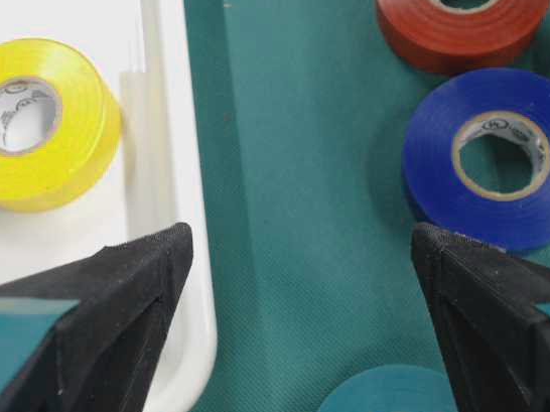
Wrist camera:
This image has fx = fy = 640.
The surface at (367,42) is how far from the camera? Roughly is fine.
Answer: 0.29 m
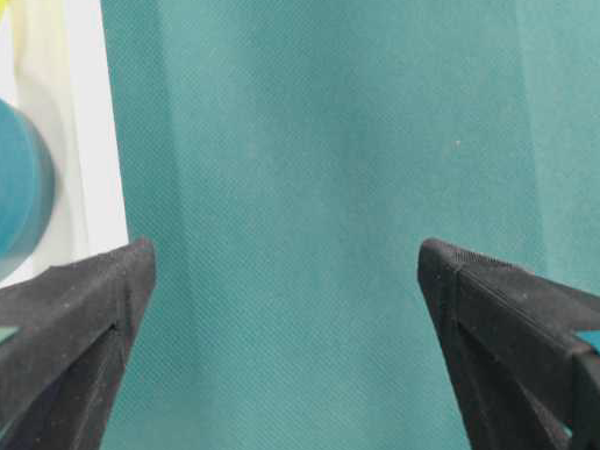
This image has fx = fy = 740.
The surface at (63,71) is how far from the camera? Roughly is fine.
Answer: 0.25 m
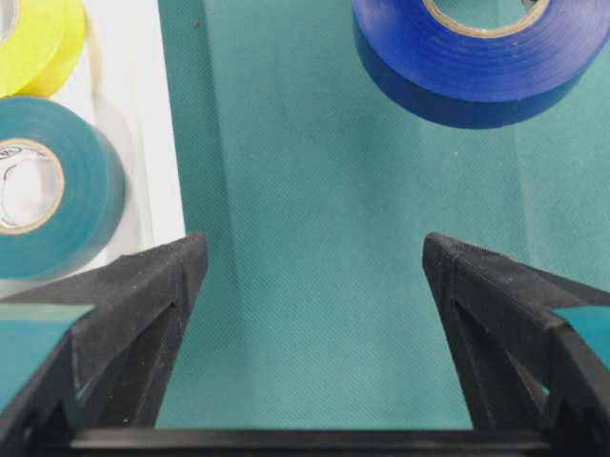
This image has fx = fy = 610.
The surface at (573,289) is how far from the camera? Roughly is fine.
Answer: 0.11 m
